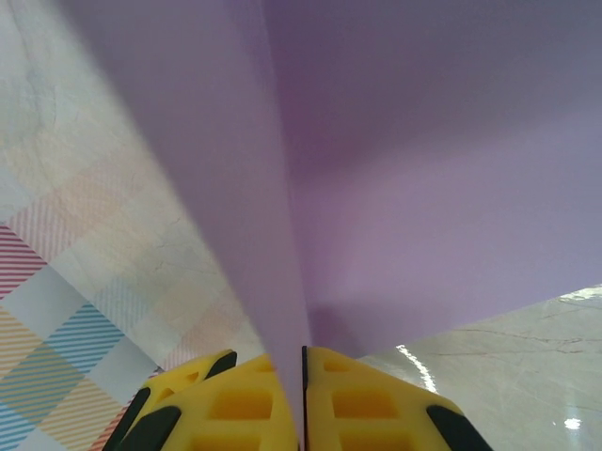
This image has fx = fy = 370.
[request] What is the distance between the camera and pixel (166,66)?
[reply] The depth of pixel (166,66) is 13.6 centimeters.
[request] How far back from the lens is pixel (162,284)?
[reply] Looking through the camera, pixel (162,284) is about 31.2 centimeters away.
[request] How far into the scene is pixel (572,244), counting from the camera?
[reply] In this image, the depth of pixel (572,244) is roughly 10.0 centimeters.
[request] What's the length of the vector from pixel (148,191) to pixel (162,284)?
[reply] Pixel (148,191) and pixel (162,284) sit about 12.5 centimeters from each other.
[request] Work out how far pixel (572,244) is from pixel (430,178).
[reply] The 3D distance between pixel (572,244) and pixel (430,178) comes to 4.2 centimeters.
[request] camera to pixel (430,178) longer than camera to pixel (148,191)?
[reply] no
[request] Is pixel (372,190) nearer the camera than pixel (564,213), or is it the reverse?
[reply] When pixel (372,190) and pixel (564,213) are compared by distance to the camera, the closer is pixel (564,213).
